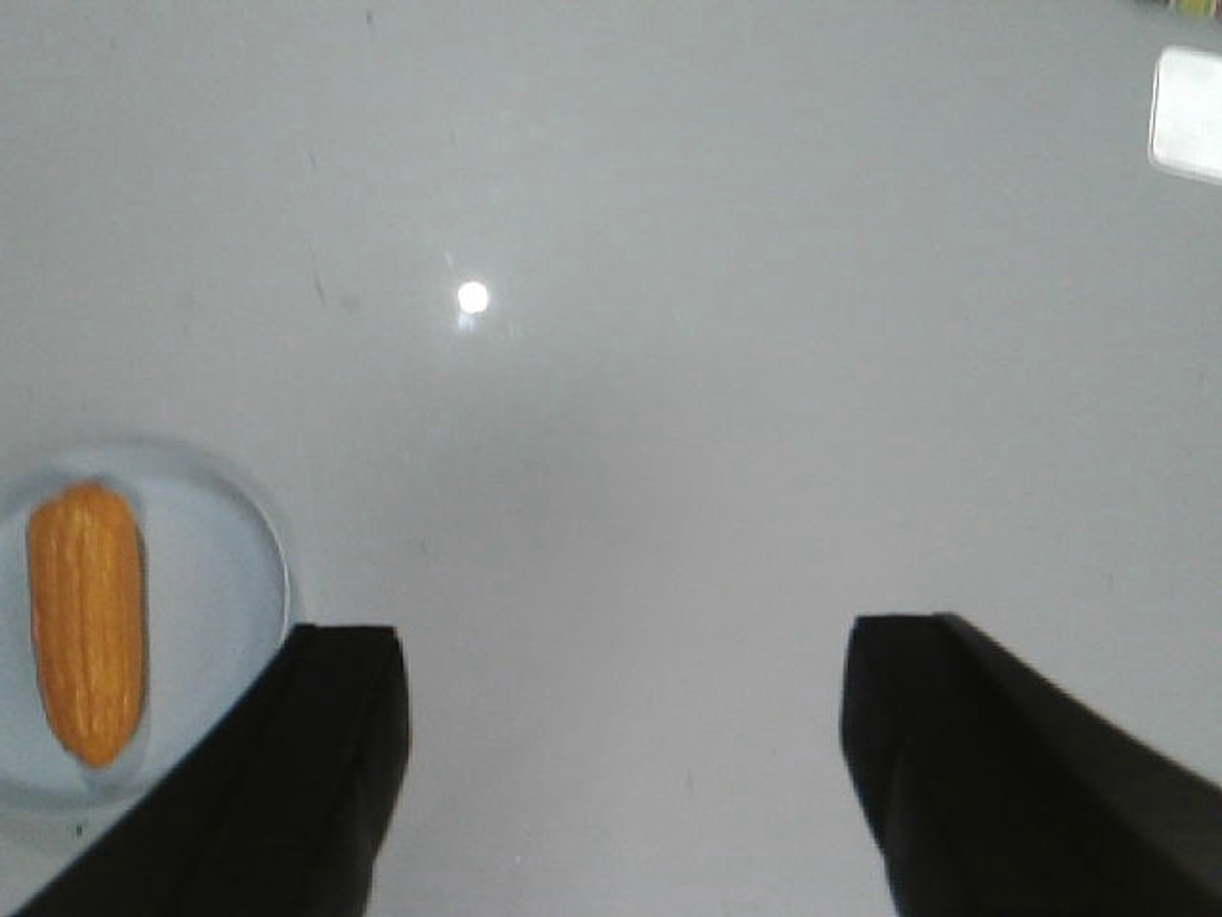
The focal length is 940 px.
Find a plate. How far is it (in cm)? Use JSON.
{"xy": [218, 612], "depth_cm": 48.0}
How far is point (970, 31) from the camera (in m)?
0.635
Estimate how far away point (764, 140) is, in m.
0.596
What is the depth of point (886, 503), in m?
0.515
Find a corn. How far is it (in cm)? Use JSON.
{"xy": [83, 535], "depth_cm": 45.0}
